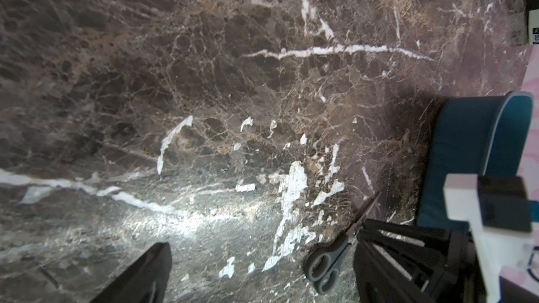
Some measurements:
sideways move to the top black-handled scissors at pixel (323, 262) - Right: 7 cm.
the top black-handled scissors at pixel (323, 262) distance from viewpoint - 24 cm.
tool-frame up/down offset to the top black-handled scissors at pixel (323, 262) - Down: 14 cm.
